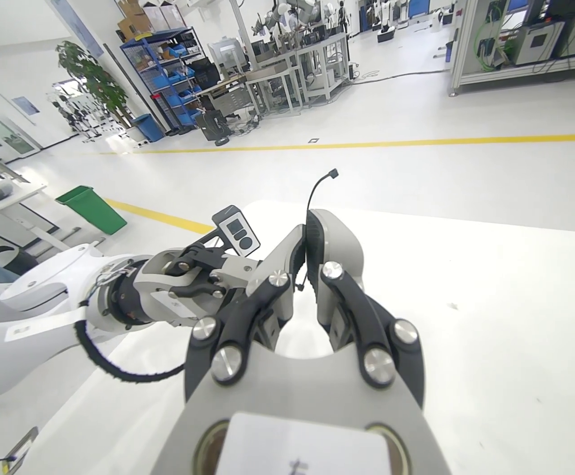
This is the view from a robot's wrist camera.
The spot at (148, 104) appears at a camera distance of 445.0 cm.
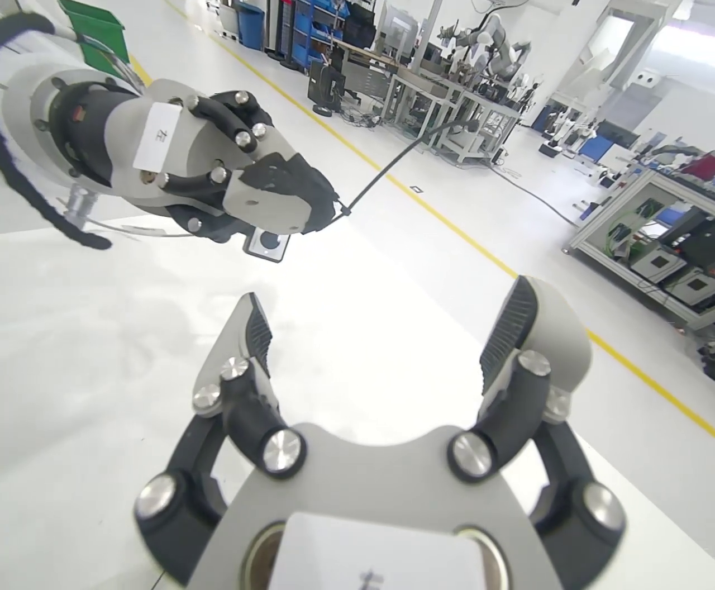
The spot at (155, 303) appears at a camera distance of 29.8 cm.
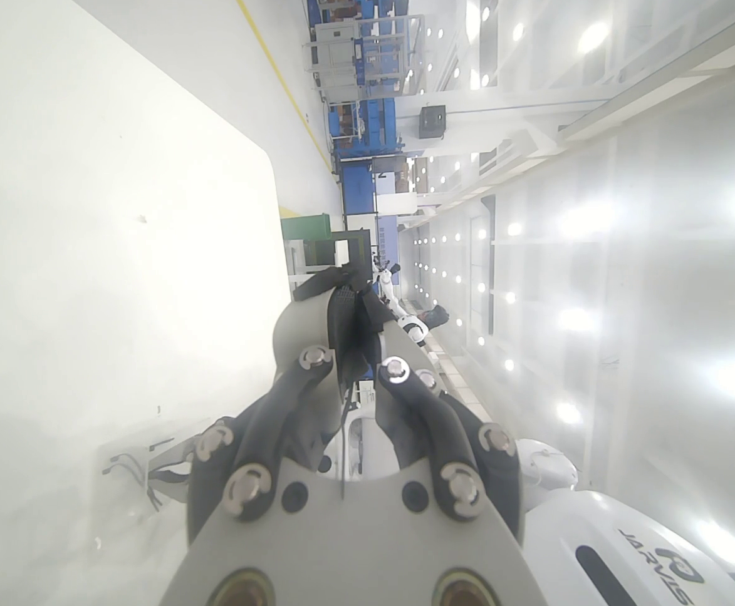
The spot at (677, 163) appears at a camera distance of 303.3 cm.
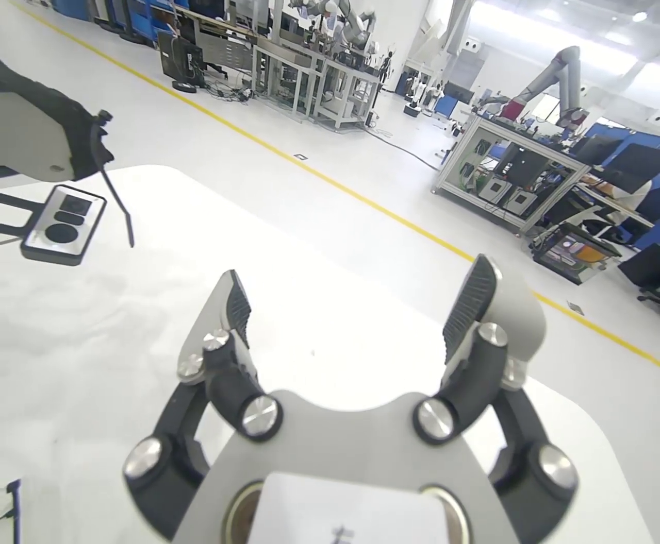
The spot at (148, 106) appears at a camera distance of 220.6 cm.
